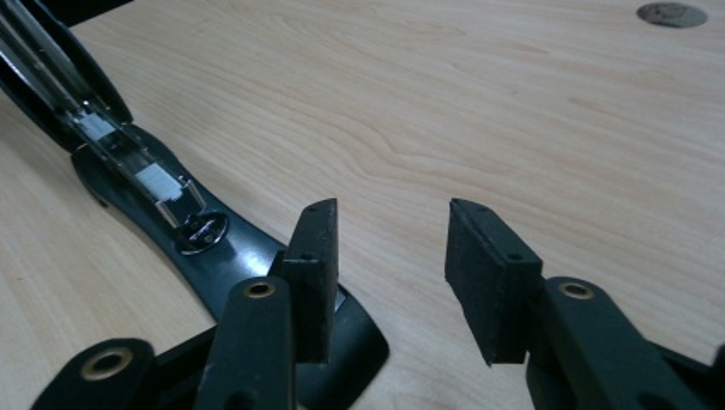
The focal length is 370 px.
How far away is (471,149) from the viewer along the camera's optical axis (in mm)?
232

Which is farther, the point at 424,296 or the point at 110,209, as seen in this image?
the point at 110,209

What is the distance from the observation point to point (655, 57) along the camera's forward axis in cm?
27.6

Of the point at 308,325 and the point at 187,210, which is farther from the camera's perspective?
the point at 187,210

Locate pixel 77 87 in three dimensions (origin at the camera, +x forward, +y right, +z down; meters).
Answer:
(0.223, -0.172, -0.071)

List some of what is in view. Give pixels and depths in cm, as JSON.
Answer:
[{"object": "stapler", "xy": [161, 193], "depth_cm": 16.8}]

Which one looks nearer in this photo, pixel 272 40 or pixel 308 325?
pixel 308 325

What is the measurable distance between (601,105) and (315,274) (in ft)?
0.84

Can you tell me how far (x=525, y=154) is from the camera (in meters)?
0.22

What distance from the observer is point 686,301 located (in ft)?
0.52

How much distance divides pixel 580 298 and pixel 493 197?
0.474ft

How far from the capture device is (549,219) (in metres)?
0.19

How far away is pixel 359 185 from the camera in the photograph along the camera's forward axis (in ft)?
0.73

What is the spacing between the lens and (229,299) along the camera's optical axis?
6.6cm

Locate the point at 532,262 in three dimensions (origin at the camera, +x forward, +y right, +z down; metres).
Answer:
(0.071, 0.033, 0.011)

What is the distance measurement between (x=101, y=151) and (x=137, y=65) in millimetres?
202

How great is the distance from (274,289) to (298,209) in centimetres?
14.8

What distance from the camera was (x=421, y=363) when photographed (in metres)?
0.15
